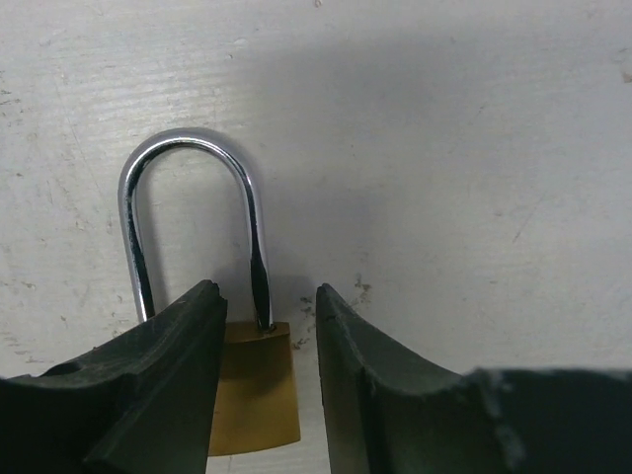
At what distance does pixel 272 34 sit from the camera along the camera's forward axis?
0.430 ft

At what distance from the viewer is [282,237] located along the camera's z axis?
149 mm

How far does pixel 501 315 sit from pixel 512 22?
10.1 cm

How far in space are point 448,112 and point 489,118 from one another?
14mm

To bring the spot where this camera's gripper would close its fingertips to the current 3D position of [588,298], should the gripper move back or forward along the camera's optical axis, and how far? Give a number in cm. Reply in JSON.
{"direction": "forward", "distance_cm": 2.0}

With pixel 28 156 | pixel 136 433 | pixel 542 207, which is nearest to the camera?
pixel 136 433

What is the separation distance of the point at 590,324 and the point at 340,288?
3.88 inches

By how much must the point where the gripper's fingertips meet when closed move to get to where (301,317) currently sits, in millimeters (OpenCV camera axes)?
(12, 11, 10)

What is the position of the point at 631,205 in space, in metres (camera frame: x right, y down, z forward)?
(0.111, -0.011, 0.159)

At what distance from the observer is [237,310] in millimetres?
155

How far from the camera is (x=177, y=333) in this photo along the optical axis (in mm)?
93

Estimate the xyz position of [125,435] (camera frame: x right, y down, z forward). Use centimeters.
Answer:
(-2.7, 2.8, 5.8)

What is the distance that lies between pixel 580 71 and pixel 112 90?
150mm

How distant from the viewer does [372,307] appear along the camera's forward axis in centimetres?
16.0

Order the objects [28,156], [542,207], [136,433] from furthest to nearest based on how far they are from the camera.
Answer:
[542,207] → [28,156] → [136,433]

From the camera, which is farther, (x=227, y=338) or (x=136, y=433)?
(x=227, y=338)

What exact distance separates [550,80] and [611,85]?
21 millimetres

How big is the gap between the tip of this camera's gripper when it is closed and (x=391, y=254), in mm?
46

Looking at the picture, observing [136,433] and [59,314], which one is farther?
[59,314]

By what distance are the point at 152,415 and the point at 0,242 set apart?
0.112 m

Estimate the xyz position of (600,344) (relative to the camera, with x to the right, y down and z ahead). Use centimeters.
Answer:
(11.1, 4.2, 17.4)

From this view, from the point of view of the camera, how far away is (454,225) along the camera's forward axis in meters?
0.155

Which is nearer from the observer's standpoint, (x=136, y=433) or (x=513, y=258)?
(x=136, y=433)

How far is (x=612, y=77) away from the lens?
0.146m

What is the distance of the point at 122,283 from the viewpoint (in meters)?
0.148

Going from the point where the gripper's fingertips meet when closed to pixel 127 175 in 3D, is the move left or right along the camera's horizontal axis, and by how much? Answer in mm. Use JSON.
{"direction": "left", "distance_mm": 45}

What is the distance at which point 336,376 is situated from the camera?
0.269 feet
